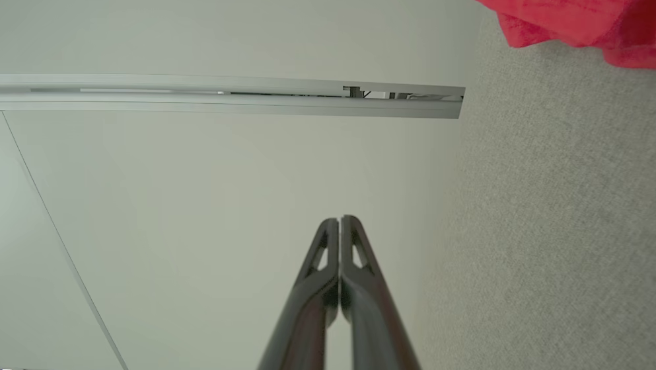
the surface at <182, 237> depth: 84.5 cm
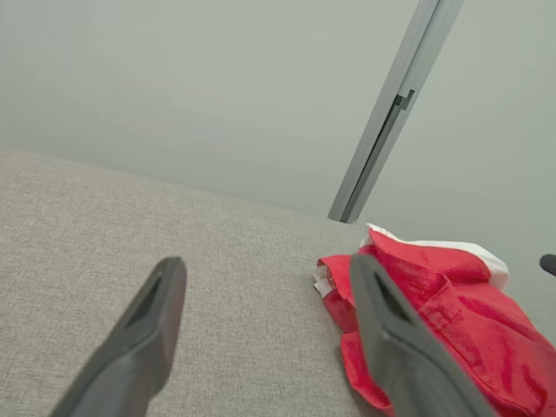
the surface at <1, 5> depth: 57.7 cm
